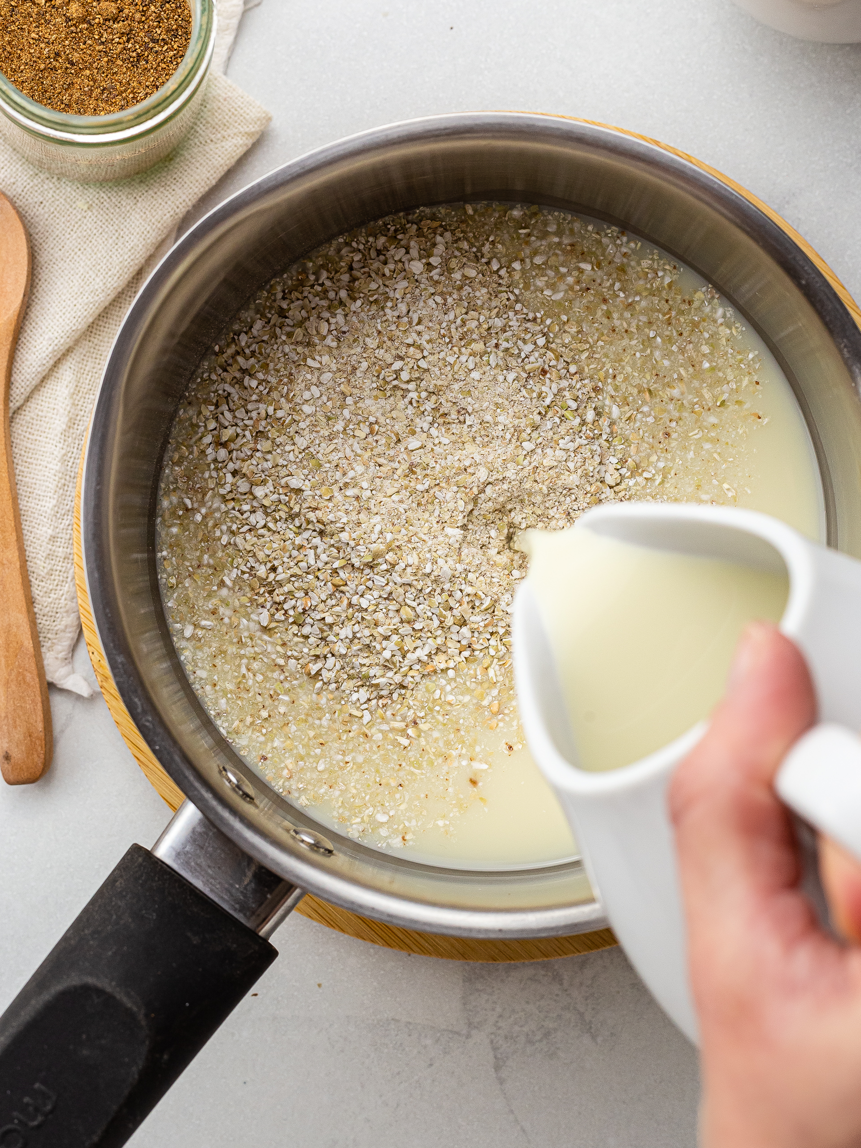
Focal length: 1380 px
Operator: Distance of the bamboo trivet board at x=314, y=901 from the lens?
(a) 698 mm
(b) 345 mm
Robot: (b) 345 mm
